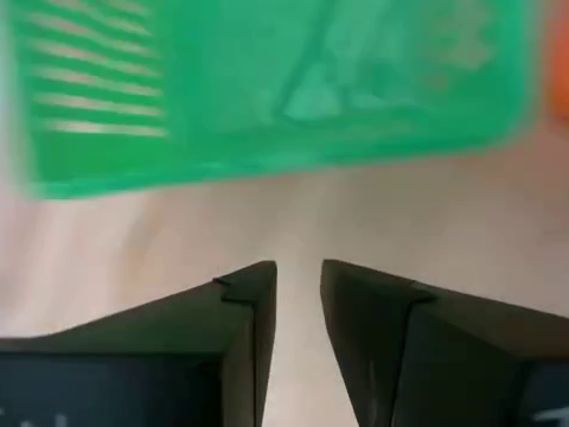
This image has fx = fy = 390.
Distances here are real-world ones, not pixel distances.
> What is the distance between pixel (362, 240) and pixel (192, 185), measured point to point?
7.1 centimetres
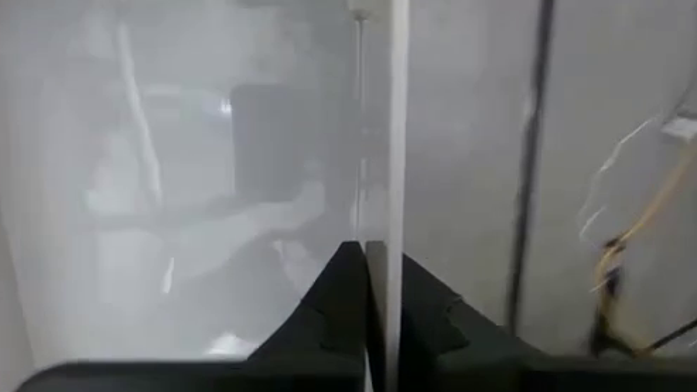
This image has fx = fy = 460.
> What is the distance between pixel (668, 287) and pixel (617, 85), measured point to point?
25.6 centimetres
